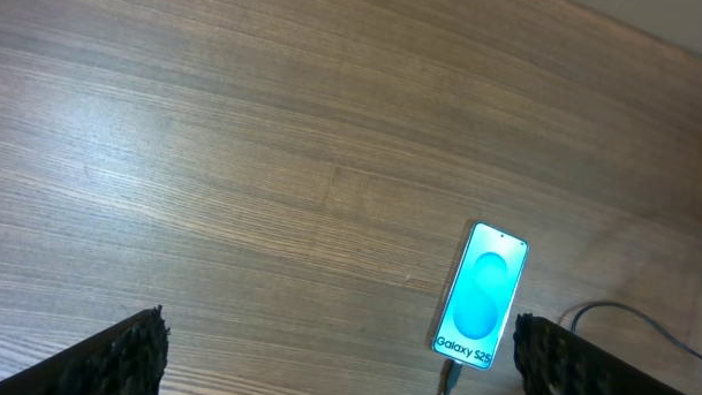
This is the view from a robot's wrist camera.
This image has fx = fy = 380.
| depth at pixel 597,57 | 470 mm |
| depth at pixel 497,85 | 436 mm |
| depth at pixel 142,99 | 356 mm |
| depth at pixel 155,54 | 362 mm |
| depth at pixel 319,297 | 372 mm |
